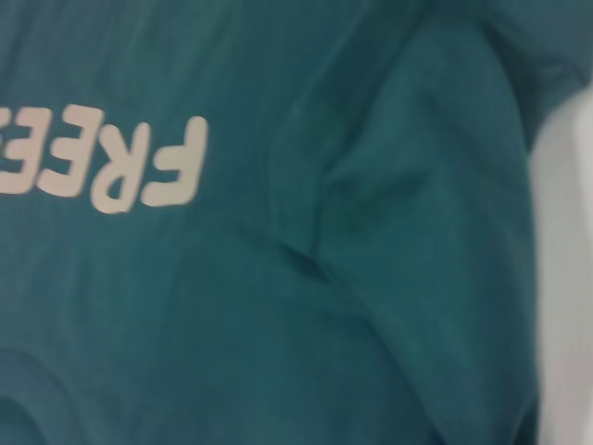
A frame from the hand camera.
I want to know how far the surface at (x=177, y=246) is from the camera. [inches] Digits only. 10.9
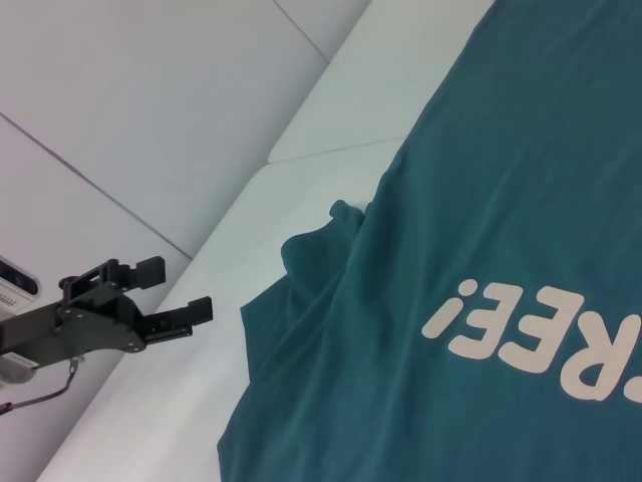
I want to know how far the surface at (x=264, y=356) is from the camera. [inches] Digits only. 21.2
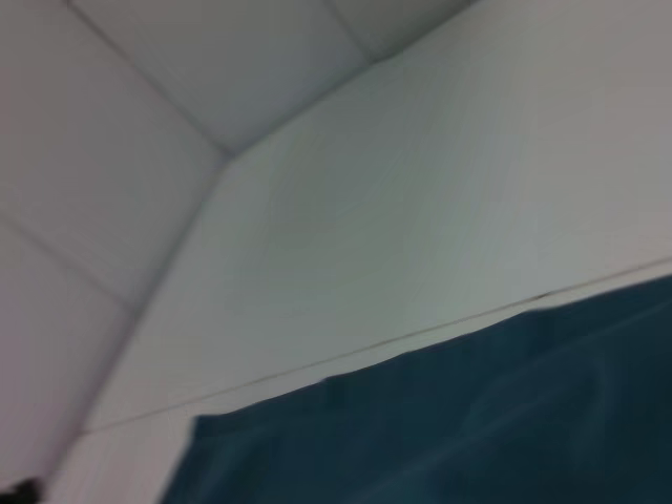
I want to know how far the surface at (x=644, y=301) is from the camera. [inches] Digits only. 14.4
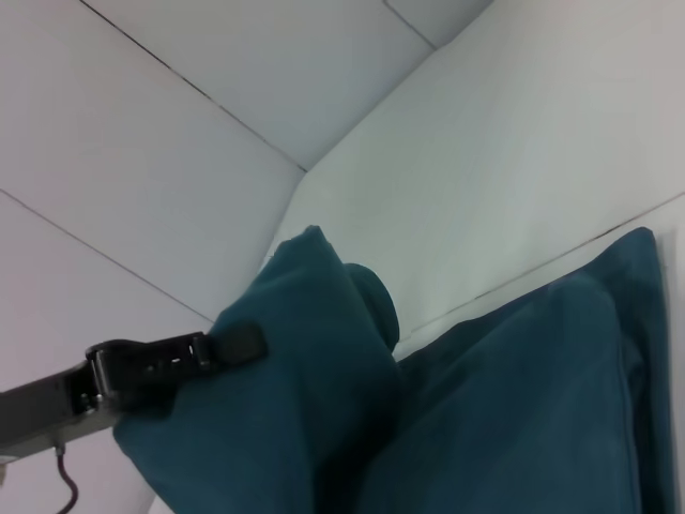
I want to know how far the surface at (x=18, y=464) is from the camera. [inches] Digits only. 33.5
